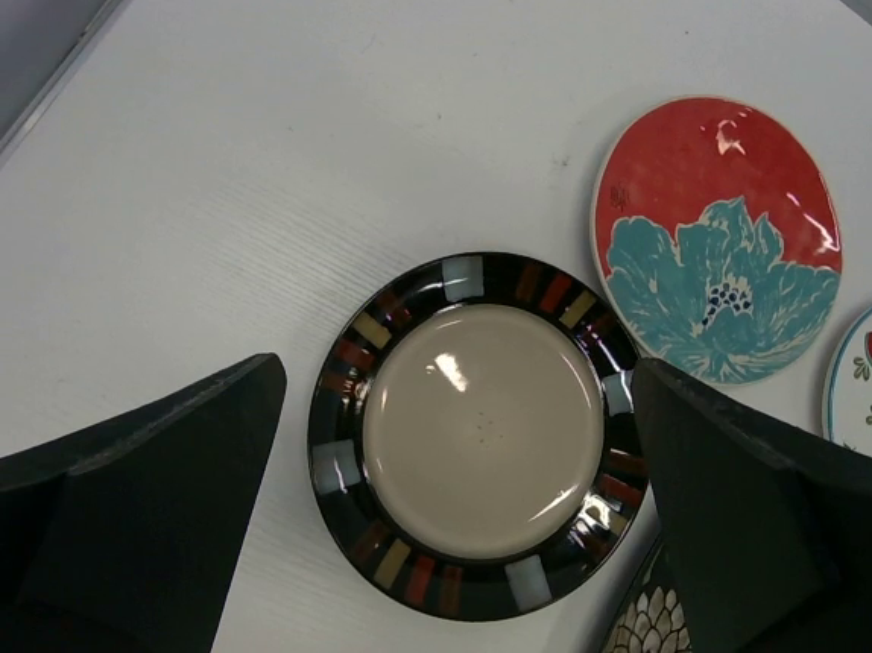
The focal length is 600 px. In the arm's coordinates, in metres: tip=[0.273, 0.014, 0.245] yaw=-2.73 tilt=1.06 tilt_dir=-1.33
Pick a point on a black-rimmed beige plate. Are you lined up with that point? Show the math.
Black-rimmed beige plate: at (477, 463)
Spot straight below the gripper: (362, 377)
Gap right in the image: about 0.077 m
Gap up in the image: about -0.054 m
Image right, in the arm's axes = (cos(yaw), sin(yaw)) = (cos(-2.73), sin(-2.73)) = (-0.916, -0.400)
Image up, in the arm's axes = (-sin(yaw), cos(yaw)) = (0.400, -0.916)
Move = gap right * image right + gap up * image up = 0.077 * (-0.916, -0.400) + (-0.054) * (0.400, -0.916) = (-0.092, 0.019) m
Target = tip + move = (0.273, 0.014) + (-0.092, 0.019) = (0.181, 0.033) m
Distance to move = sqrt((-0.092)^2 + 0.019^2) = 0.094 m
Lined up (within 0.02 m)? 0.094 >= 0.02, so no
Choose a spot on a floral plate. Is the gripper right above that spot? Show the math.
Floral plate: at (717, 242)
Spot straight below the gripper: (362, 377)
Gap right in the image: about 0.261 m
Gap up in the image: about 0.104 m
Image right, in the arm's axes = (cos(yaw), sin(yaw)) = (cos(-2.73), sin(-2.73)) = (-0.916, -0.400)
Image up, in the arm's axes = (-sin(yaw), cos(yaw)) = (0.400, -0.916)
Move = gap right * image right + gap up * image up = 0.261 * (-0.916, -0.400) + 0.104 * (0.400, -0.916) = (-0.197, -0.200) m
Target = tip + move = (0.273, 0.014) + (-0.197, -0.200) = (0.076, -0.186) m
Distance to move = sqrt((-0.197)^2 + (-0.200)^2) = 0.281 m
Lined up (within 0.02 m)? 0.281 >= 0.02, so no
